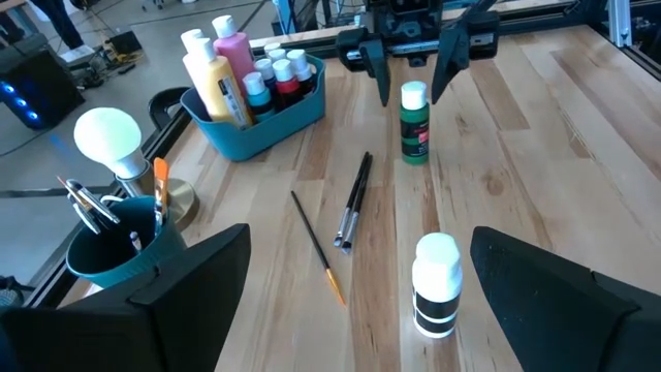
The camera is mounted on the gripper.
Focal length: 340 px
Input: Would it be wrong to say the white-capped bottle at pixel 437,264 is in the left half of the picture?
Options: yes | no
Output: yes
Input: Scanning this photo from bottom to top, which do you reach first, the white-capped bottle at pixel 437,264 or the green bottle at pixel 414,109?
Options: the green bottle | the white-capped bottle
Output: the white-capped bottle
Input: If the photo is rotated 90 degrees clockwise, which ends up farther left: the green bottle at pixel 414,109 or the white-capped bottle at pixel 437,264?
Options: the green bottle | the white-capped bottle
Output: the white-capped bottle
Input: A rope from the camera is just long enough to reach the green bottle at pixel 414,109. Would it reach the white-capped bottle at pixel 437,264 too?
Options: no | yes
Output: yes
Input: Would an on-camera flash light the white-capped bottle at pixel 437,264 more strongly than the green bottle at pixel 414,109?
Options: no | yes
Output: yes
